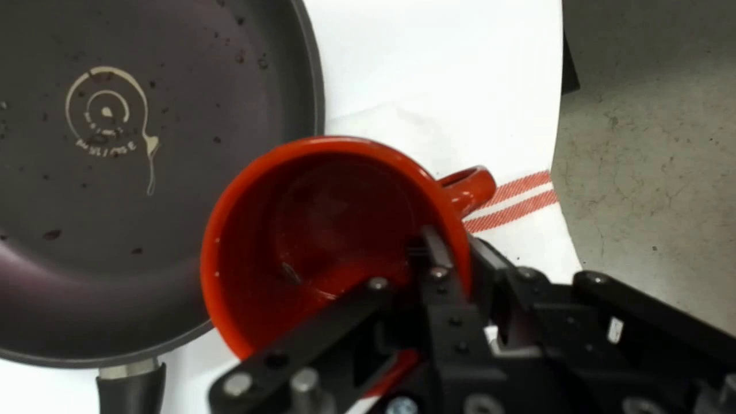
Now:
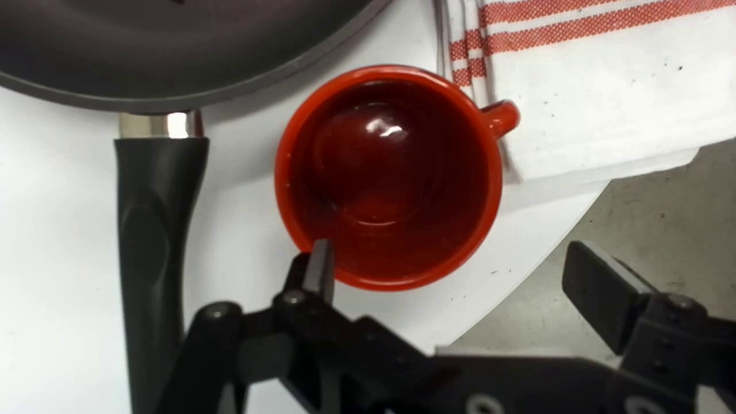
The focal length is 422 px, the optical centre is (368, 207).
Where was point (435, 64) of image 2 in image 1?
hidden
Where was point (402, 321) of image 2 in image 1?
out of view
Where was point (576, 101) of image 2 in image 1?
hidden
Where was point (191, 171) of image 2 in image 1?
[153, 398]
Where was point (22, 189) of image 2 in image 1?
[38, 399]
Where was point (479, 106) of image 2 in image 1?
hidden
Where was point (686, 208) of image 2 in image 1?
[675, 235]
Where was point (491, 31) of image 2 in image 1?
hidden
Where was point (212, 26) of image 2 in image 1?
[164, 264]
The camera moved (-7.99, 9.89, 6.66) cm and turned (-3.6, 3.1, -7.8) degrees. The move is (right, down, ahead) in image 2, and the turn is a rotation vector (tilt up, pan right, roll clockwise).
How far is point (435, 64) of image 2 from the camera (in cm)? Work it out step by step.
In image 1: hidden, so can't triangulate
Depth by eye ≈ 23.4 cm
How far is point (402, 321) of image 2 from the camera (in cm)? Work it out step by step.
In image 1: out of view, so can't triangulate
Depth by eye ≈ 26.3 cm
